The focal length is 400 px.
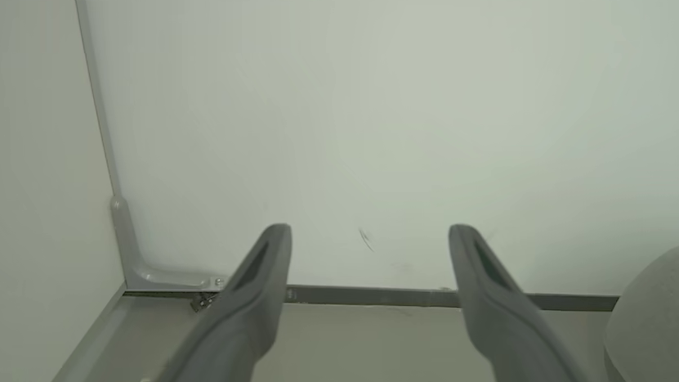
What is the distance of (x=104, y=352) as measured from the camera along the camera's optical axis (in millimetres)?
796

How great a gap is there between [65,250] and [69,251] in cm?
1.3

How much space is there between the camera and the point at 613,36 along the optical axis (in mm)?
671

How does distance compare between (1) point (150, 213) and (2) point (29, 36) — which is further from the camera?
(1) point (150, 213)

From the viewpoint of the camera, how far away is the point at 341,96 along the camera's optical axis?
0.748 m

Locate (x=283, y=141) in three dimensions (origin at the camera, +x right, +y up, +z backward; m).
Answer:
(-0.108, 0.095, -0.790)

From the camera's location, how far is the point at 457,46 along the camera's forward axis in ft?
2.291

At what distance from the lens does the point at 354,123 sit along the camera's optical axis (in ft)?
2.521

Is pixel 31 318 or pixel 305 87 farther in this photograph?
pixel 305 87

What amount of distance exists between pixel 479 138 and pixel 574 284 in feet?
1.500

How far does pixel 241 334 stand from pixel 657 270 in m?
0.745

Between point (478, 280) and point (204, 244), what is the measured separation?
0.874m

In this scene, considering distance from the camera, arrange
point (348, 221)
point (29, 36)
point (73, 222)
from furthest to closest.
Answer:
1. point (348, 221)
2. point (73, 222)
3. point (29, 36)

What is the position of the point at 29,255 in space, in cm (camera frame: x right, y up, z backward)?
(-43.8, -9.2, -59.9)

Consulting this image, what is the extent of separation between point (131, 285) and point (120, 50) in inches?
18.11

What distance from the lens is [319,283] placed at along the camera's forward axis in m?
0.929

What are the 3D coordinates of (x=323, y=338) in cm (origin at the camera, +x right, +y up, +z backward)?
(-3.2, -30.5, -84.2)

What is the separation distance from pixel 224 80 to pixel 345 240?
1.321ft

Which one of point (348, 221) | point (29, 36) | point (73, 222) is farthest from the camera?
point (348, 221)

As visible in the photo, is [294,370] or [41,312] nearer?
[41,312]

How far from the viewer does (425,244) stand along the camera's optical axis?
87.7 cm

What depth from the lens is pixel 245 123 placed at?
775 millimetres

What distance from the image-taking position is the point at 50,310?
2.103 ft
